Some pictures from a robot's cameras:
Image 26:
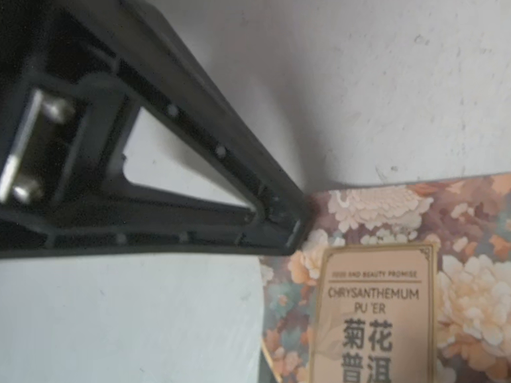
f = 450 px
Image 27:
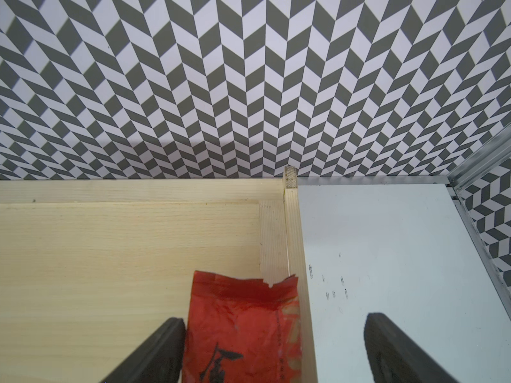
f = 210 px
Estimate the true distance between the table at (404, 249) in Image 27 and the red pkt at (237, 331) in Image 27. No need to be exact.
~41 centimetres
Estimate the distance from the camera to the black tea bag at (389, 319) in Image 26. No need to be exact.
Roughly 11 centimetres from the viewpoint.
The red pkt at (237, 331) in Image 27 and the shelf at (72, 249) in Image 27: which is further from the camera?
The shelf is deeper.
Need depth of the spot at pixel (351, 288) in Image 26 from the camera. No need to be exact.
Roughly 12 centimetres from the viewpoint.
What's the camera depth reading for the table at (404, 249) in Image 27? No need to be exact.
That's 38 centimetres.
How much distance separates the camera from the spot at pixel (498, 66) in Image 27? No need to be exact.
Depth: 28 centimetres.
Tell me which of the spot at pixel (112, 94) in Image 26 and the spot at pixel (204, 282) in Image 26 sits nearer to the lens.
The closer one is the spot at pixel (112, 94) in Image 26.
